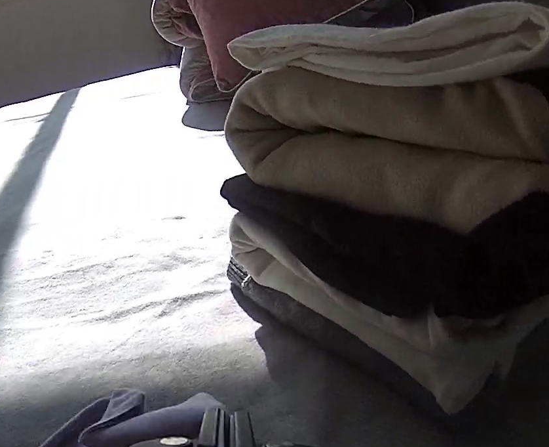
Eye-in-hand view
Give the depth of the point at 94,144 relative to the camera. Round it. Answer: 69 cm
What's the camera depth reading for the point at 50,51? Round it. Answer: 221 cm
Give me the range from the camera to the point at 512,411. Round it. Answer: 20 cm
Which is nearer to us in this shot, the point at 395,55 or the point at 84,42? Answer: the point at 395,55
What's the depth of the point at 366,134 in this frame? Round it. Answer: 19 cm
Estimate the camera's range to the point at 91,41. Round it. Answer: 225 cm
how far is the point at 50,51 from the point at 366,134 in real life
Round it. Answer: 248 cm
